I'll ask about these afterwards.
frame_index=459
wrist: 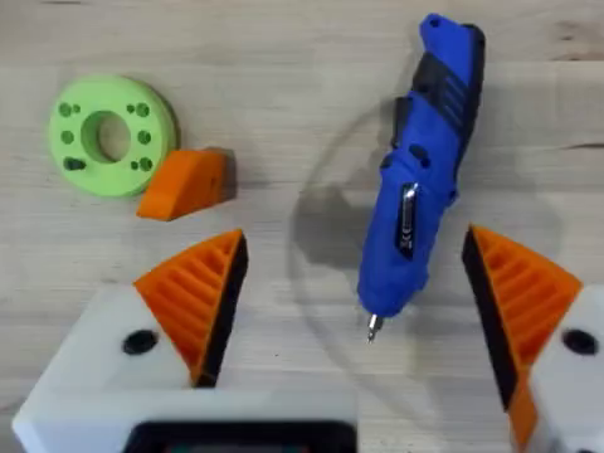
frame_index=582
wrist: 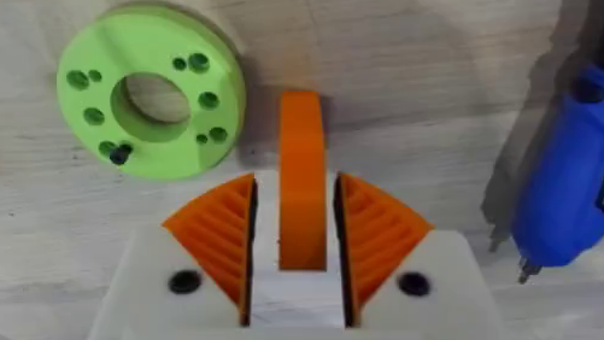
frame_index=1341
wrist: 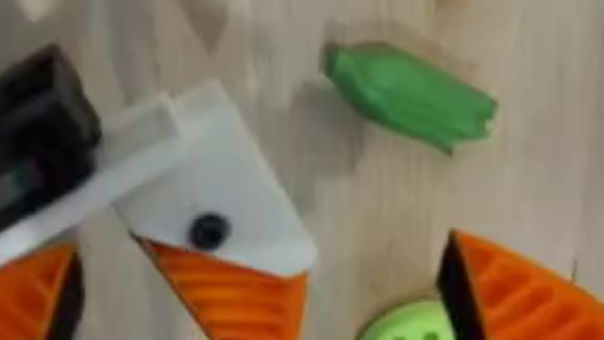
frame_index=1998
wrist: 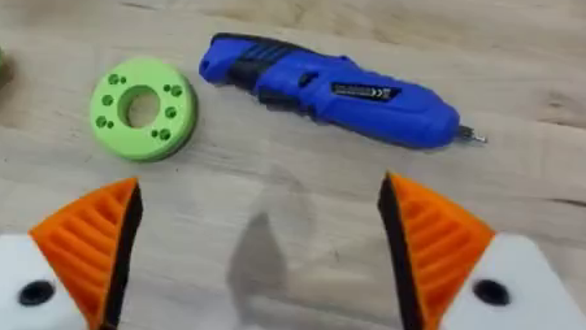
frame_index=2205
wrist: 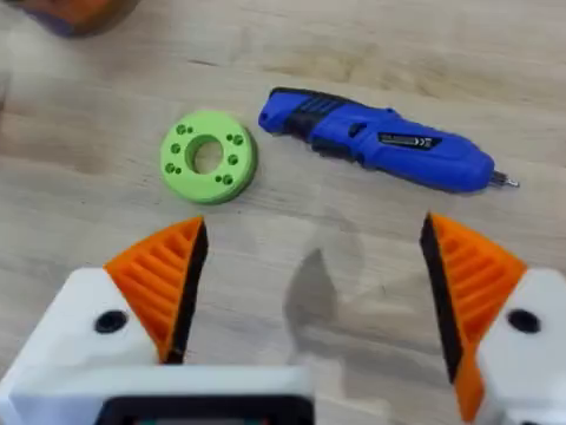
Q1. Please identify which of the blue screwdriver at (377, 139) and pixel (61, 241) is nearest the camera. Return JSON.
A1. {"result": "blue screwdriver at (377, 139)"}

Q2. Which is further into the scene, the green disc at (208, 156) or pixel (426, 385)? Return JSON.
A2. {"result": "green disc at (208, 156)"}

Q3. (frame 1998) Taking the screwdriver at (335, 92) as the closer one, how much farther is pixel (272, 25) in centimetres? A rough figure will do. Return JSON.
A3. {"result_cm": 6}

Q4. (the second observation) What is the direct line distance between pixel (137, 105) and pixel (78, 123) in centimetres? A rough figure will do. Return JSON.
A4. {"result_cm": 3}

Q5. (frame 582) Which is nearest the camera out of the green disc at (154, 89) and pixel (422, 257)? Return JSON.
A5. {"result": "pixel (422, 257)"}

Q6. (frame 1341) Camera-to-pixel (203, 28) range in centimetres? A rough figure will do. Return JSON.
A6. {"result_cm": 36}

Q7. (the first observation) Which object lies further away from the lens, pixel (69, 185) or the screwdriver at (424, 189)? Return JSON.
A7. {"result": "pixel (69, 185)"}

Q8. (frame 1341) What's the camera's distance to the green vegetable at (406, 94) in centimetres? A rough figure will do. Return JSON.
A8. {"result_cm": 37}

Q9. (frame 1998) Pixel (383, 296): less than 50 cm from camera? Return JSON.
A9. {"result": true}

